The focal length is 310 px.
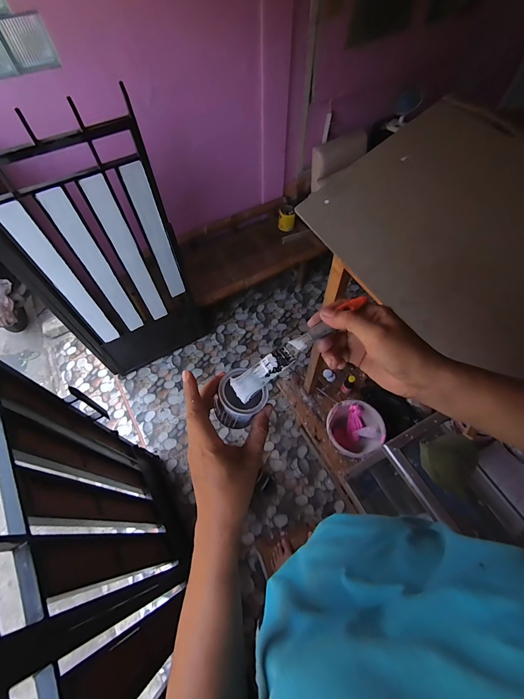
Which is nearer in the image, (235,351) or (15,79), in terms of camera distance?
(15,79)

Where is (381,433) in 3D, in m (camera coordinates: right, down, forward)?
(0.517, 0.361, 1.344)

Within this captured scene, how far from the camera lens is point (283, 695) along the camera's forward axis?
24.0 centimetres

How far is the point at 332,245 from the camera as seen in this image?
662mm

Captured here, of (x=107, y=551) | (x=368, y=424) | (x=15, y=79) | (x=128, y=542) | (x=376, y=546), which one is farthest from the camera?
(x=15, y=79)

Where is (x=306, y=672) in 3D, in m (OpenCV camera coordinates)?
(0.034, 0.249, 0.241)

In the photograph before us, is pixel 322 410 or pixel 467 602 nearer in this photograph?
pixel 467 602

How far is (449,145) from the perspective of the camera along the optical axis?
2.363ft

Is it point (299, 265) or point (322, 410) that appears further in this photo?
point (299, 265)

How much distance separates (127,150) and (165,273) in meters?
0.683

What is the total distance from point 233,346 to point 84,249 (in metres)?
1.314

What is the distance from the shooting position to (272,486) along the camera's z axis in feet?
6.794

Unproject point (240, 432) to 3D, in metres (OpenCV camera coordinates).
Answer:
(-0.157, 0.594, 2.225)

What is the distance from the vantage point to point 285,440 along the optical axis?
2.193m

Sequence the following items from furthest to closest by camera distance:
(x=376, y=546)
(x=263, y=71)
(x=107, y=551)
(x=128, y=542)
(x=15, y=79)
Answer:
(x=263, y=71) → (x=15, y=79) → (x=128, y=542) → (x=107, y=551) → (x=376, y=546)

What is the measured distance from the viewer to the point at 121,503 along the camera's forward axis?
1216 millimetres

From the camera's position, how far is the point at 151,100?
2.010m

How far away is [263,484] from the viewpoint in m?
2.060

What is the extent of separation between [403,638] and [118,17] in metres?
2.621

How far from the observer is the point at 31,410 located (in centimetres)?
97.0

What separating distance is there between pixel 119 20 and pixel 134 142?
0.980 metres

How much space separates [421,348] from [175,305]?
205.7 cm

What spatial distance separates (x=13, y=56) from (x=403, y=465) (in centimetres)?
247.0
